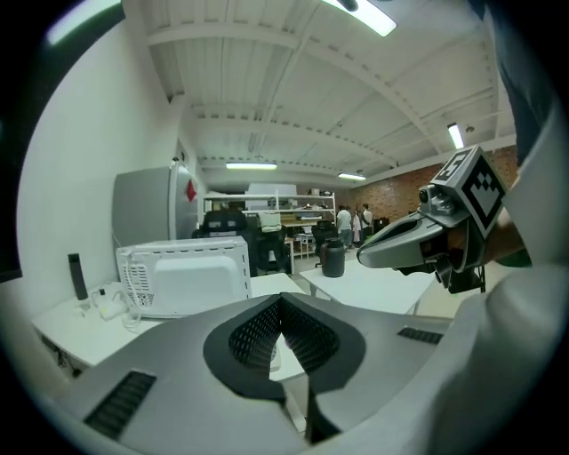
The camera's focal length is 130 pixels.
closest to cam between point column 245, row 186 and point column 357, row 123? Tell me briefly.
It looks like point column 357, row 123 is nearer.

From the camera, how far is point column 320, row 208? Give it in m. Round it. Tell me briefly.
Around 3.9 m.

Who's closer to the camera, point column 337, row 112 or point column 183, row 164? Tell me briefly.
Should be point column 183, row 164.

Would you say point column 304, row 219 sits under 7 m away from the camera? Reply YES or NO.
YES.

